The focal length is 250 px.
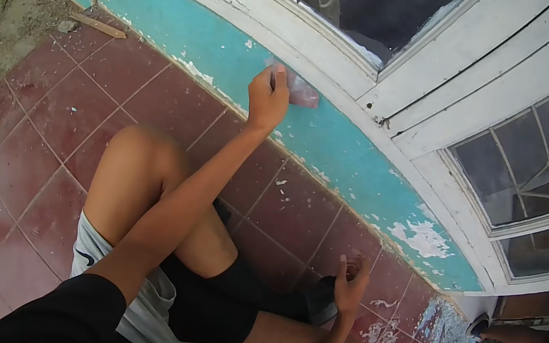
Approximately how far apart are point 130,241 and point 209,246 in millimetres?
131

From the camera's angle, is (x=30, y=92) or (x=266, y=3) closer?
(x=266, y=3)

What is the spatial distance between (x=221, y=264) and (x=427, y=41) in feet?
1.481

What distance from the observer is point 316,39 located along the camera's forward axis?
33.3cm

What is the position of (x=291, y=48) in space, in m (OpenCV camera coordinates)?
(0.033, -0.198, 0.375)

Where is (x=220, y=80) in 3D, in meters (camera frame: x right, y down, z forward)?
(-0.121, -0.212, 0.550)

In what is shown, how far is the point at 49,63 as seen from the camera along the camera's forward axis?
1.462 ft

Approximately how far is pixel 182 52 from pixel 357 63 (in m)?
0.421

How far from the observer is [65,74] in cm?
46.5

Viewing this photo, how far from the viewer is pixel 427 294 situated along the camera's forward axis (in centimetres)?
74.1

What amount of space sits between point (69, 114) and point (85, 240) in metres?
0.367

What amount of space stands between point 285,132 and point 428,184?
334 millimetres

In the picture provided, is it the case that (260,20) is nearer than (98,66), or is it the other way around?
(260,20)

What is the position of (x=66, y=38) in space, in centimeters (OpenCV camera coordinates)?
(-59.9, -38.6, 47.3)

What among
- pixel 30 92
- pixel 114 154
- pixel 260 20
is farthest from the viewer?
pixel 30 92

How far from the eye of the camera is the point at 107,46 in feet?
1.717

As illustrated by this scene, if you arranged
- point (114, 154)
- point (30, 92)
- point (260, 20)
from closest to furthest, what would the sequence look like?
point (114, 154) → point (260, 20) → point (30, 92)

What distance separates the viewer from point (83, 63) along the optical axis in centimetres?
49.0

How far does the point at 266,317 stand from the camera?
1.387 feet

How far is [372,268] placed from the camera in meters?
0.662

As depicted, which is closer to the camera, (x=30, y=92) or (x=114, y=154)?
(x=114, y=154)

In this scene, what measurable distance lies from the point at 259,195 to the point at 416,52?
450mm

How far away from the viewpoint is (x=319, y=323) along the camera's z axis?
0.469 meters
